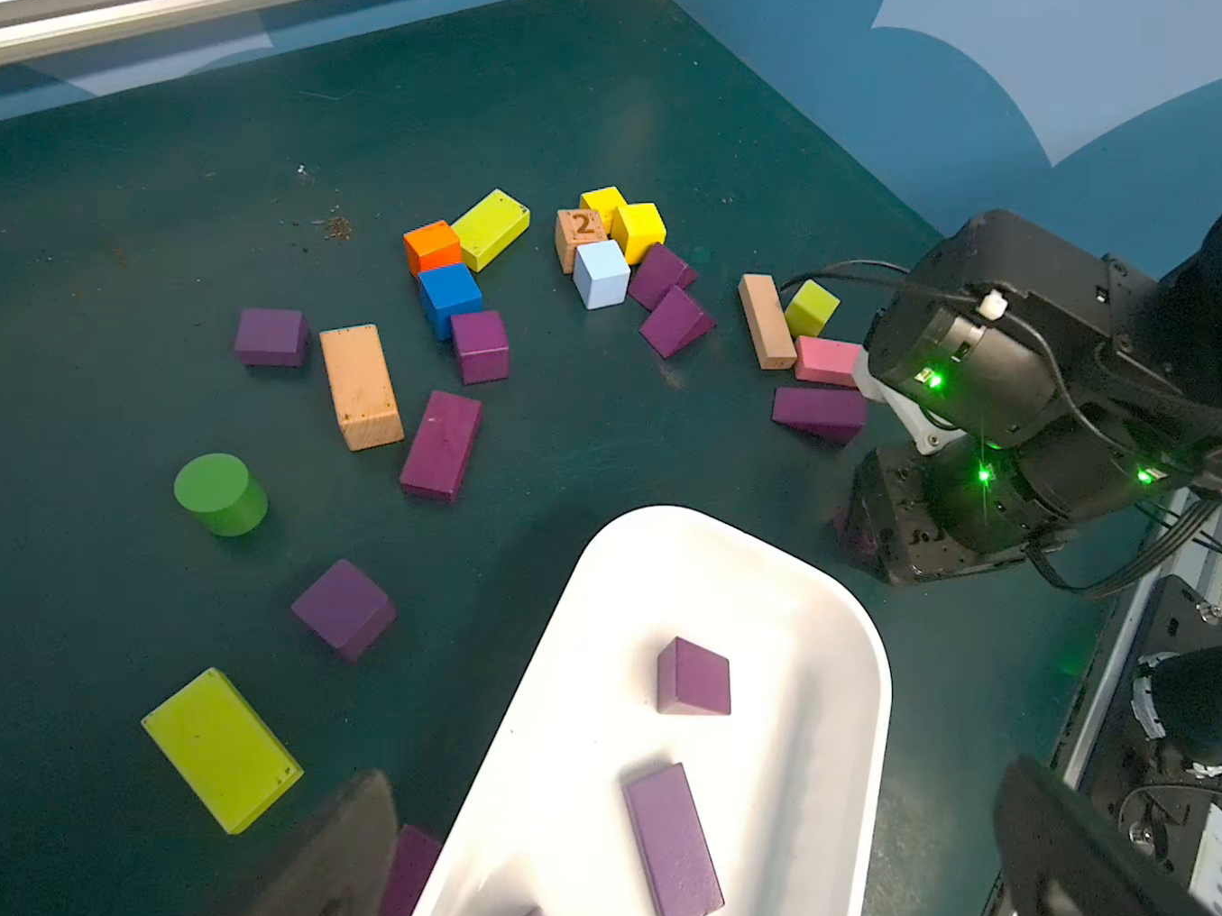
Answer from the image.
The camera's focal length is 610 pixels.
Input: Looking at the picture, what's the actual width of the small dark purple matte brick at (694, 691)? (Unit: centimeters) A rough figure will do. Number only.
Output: 4
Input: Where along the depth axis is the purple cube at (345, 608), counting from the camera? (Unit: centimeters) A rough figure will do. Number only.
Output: 28
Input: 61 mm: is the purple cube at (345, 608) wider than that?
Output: No.
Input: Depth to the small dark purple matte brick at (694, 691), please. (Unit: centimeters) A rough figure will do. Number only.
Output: 30
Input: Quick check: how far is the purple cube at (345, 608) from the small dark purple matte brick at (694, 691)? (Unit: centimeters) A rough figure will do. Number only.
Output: 17
